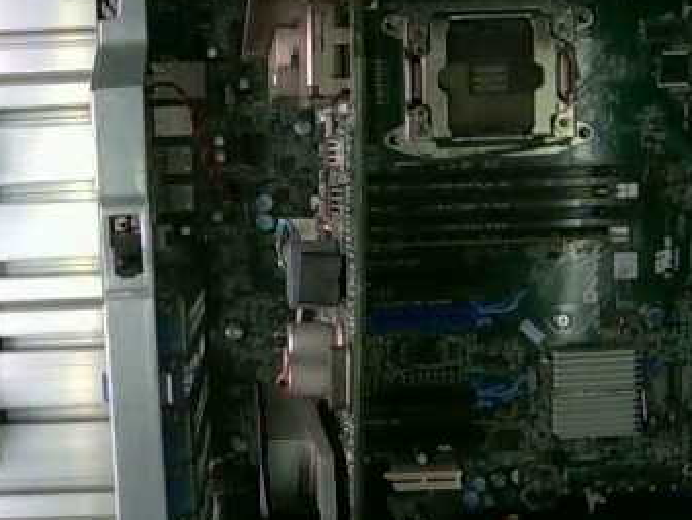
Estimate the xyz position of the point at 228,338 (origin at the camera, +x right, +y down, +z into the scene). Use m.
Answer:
(-0.060, 0.040, 0.403)

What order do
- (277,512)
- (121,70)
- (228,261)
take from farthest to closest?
1. (228,261)
2. (121,70)
3. (277,512)

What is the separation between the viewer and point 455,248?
1.343ft

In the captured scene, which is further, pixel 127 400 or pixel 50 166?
pixel 50 166

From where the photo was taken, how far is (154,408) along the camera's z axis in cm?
25.3

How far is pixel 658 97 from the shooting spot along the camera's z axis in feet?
1.357

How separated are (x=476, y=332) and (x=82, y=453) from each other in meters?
0.216

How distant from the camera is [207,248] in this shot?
39.8 cm

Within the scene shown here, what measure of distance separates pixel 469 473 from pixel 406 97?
0.630 feet

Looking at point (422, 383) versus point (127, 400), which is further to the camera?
point (422, 383)

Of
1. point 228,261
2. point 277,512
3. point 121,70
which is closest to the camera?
point 277,512

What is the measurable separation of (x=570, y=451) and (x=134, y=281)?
267 mm

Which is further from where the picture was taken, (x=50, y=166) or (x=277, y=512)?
(x=50, y=166)

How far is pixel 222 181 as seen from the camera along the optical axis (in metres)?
0.393

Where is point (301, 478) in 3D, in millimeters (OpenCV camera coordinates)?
(-7, 35, 130)

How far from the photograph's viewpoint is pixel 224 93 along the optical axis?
1.286 feet

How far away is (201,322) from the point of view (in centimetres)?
37.3

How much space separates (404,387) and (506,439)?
2.31 inches

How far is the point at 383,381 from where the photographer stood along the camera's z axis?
0.413m

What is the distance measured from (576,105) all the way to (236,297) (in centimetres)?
19.2

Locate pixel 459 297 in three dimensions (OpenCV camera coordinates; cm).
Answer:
(5.6, 1.9, 41.1)

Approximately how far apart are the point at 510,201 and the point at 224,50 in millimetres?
159

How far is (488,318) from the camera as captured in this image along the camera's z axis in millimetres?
412
